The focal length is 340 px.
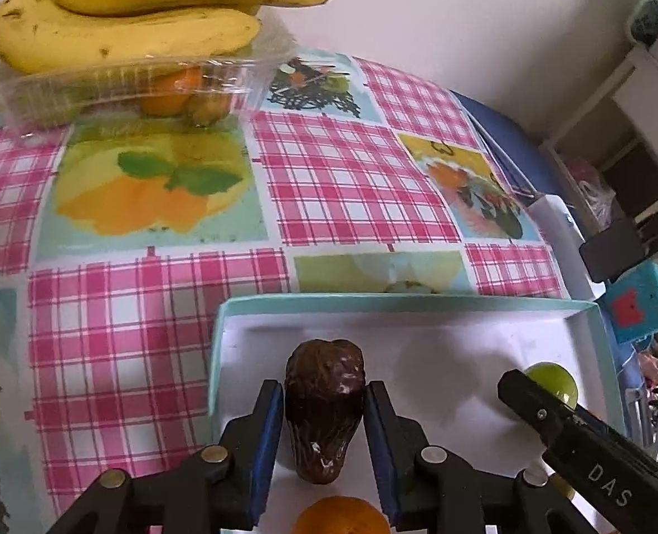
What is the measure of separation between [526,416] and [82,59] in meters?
0.28

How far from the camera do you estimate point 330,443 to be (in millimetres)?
106

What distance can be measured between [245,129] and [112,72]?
0.09 m

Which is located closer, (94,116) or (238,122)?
(94,116)

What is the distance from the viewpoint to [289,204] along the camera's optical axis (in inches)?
6.93

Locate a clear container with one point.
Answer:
(128,87)

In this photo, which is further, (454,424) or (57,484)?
(454,424)

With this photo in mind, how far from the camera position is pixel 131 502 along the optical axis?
0.168 ft

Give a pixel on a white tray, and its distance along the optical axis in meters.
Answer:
(591,348), 0.220 meters

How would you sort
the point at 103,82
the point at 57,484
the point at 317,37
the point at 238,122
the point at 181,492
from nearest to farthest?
1. the point at 181,492
2. the point at 57,484
3. the point at 103,82
4. the point at 238,122
5. the point at 317,37

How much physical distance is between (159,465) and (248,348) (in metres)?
0.06

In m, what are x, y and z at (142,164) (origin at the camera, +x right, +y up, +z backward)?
(-0.098, 0.057, -0.158)

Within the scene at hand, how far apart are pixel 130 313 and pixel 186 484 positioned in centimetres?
8.7

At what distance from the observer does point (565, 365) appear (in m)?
0.21

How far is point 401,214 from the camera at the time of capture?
0.669 feet

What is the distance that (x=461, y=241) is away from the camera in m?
0.21

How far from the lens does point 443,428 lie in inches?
5.86

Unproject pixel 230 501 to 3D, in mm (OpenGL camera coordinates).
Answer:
(-21, -49, -57)

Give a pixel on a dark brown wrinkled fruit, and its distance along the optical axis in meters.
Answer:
(323, 418), 0.104 meters

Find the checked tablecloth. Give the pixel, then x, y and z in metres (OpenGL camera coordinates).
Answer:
(145, 298), at (-0.076, -0.012, -0.127)

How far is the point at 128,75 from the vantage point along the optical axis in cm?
13.2
